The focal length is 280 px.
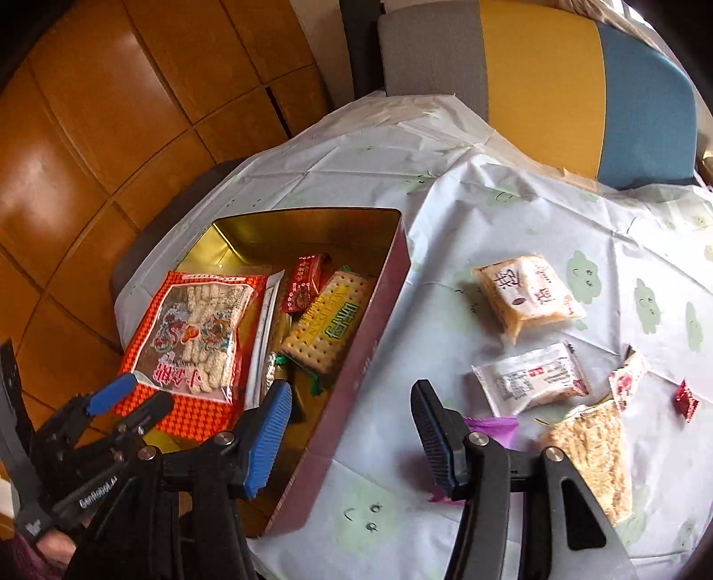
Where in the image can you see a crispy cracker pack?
[597,451]

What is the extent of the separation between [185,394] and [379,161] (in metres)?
0.417

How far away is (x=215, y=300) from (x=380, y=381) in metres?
0.200

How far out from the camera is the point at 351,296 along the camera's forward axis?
21.9 centimetres

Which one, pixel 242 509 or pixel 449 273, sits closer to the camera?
pixel 242 509

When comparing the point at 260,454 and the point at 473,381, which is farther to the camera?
the point at 473,381

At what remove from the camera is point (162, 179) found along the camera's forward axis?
70.7 cm

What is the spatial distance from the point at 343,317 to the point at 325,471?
116mm

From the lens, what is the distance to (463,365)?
190mm

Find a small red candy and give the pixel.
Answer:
(686, 402)

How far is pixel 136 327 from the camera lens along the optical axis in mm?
368

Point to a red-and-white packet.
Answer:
[628, 379]

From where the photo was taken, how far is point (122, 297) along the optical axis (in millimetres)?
455

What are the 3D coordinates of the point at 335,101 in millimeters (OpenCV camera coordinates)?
(-83, -1121, 1145)

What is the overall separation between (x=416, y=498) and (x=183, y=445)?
21.1 centimetres

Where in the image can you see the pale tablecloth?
(446, 201)

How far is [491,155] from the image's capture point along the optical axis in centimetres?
40.9

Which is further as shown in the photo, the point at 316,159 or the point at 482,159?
the point at 316,159

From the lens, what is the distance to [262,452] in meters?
0.073

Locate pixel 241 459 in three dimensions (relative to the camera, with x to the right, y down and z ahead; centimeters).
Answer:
(-3.1, 4.2, 6.6)

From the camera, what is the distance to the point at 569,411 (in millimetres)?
146

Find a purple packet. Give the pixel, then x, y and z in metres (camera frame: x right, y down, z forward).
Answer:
[490, 424], at (0.085, 0.069, 0.141)

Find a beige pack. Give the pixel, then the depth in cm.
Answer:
[528, 295], 18.0 cm
